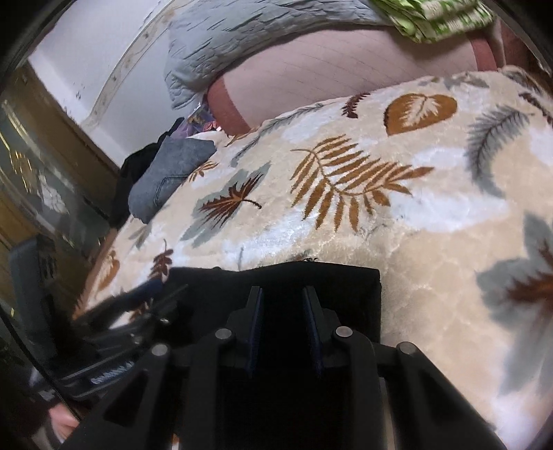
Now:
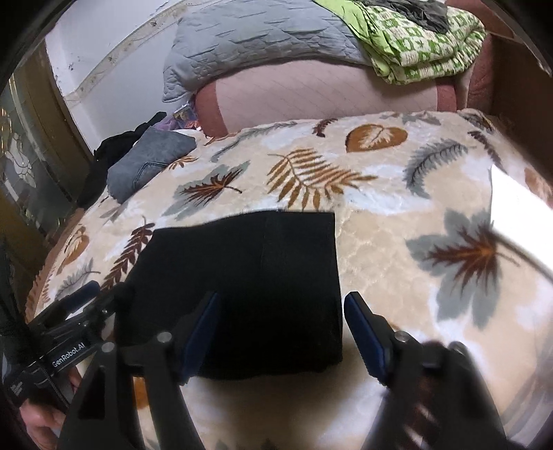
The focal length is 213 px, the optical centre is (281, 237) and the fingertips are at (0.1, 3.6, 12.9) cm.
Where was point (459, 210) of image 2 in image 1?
[538, 214]
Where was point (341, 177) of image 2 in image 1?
[385, 175]
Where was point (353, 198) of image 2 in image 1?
[404, 212]
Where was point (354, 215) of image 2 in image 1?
[407, 241]
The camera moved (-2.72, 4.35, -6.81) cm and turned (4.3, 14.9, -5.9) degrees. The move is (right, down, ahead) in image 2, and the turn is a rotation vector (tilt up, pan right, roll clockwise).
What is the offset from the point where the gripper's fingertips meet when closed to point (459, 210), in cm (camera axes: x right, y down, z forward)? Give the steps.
Same point in image 1: (538, 214)
Lens distortion: too large to triangulate
Depth by eye ≈ 19.7 cm
Right of the camera ≈ 22.6 cm
Down from the camera ≈ -3.4 cm
From the fingertips = (right, down, depth) - fingertips = (22.6, -3.4, 19.7) - (0.1, 3.6, 12.9) = (22.5, -7.0, 6.8) cm
Between the fingers? no
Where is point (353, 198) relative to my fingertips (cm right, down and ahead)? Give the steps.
Same point in image 1: (404, 212)
Lens distortion: significant, but it mostly cancels in the depth
Without the rotation = (404, 212) rotated by (-4.3, -14.9, 5.9) degrees = (339, 239)
Disparity in y = 239 - 198 = 41 px
Pixels from centre = 239 - 237 = 2 px
Depth = (focal length * move down - pixels from centre * move ahead) / disparity = (213 * 4.35 - 2 * (-6.81)) / 41 = (926.55 - (-13.62)) / 41 = 940.17 / 41 = 22.9 cm
Right of the camera ≈ 8.2 cm
Down from the camera ≈ -4.4 cm
From the fingertips = (right, down, depth) - fingertips = (8.2, -4.4, 22.9) - (0.1, 3.6, 12.9) = (8.1, -8.0, 10.0) cm
Between the fingers? no
